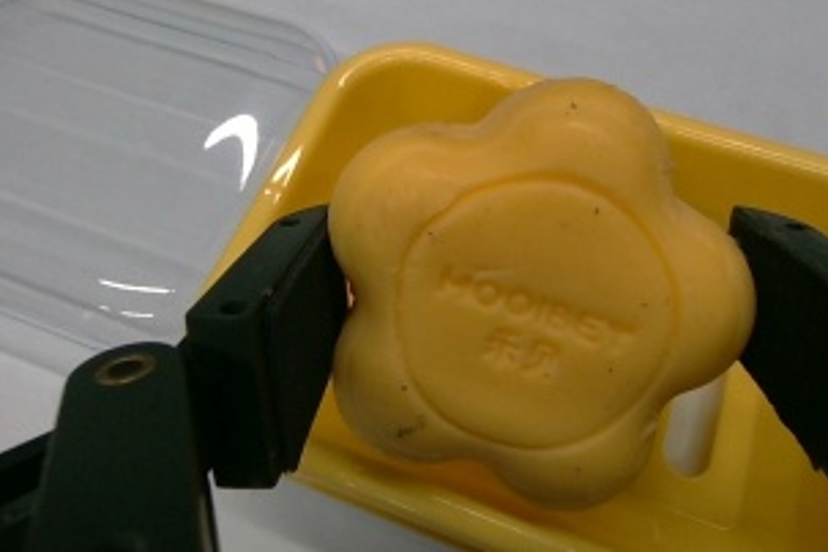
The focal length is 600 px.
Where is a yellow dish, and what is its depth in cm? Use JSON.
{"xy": [755, 504], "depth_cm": 12.0}
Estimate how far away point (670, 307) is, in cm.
7.3
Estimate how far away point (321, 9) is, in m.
0.187
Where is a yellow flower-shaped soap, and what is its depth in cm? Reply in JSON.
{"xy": [553, 288], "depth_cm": 7.3}
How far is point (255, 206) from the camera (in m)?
0.119
